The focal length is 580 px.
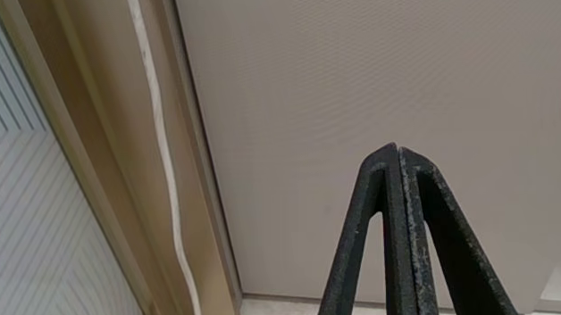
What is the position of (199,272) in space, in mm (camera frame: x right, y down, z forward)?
(-103, 148, 750)

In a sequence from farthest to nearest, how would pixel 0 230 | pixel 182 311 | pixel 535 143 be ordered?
1. pixel 182 311
2. pixel 535 143
3. pixel 0 230

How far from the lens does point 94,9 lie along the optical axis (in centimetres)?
47.5

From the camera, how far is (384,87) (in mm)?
547

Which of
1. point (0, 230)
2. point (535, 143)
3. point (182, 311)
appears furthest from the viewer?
point (182, 311)

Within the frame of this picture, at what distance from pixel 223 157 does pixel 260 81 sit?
0.125m

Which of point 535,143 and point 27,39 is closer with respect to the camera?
point 27,39

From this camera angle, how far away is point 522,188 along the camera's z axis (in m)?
0.612

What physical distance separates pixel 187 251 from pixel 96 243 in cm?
13.5

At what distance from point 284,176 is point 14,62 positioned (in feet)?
0.999

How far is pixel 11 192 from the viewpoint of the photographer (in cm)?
45.7

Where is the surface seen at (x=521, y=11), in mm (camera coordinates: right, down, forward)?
(195, -120, 463)

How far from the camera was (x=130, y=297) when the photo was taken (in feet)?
2.286

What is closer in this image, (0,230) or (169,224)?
(0,230)

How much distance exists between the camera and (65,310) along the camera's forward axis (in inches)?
21.53

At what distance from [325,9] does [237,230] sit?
357 millimetres

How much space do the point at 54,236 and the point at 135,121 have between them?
4.93 inches

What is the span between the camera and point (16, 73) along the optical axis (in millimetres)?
456

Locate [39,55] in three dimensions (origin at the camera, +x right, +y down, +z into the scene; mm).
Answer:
(-179, -75, 460)

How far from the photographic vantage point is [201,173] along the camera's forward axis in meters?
0.633

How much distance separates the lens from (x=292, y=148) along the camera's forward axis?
630 millimetres

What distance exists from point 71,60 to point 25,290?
0.190m
